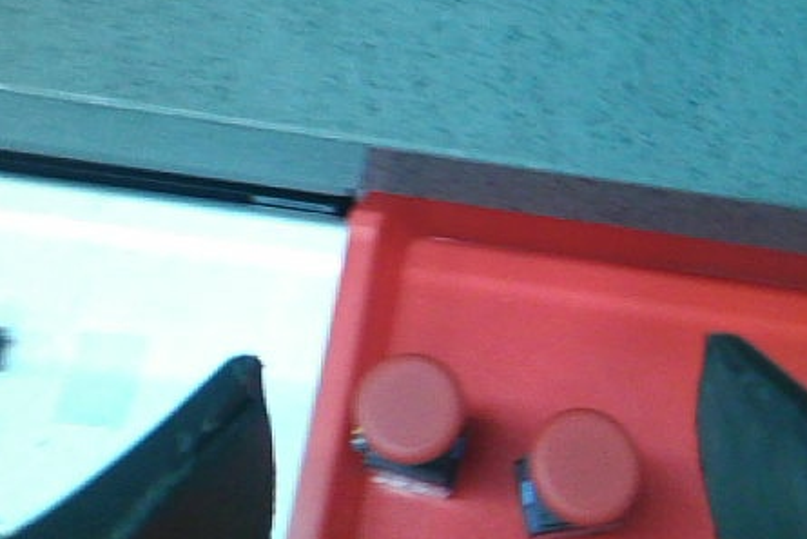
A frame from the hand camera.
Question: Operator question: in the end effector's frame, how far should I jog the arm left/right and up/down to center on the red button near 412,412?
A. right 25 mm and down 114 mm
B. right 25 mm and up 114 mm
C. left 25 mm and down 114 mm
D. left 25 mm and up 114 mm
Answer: C

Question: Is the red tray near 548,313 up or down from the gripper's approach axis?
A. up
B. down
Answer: B

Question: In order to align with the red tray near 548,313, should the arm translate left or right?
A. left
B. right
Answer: B

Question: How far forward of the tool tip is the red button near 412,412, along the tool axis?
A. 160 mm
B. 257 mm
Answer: A

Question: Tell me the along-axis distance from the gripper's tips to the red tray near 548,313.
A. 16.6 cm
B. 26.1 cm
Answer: B

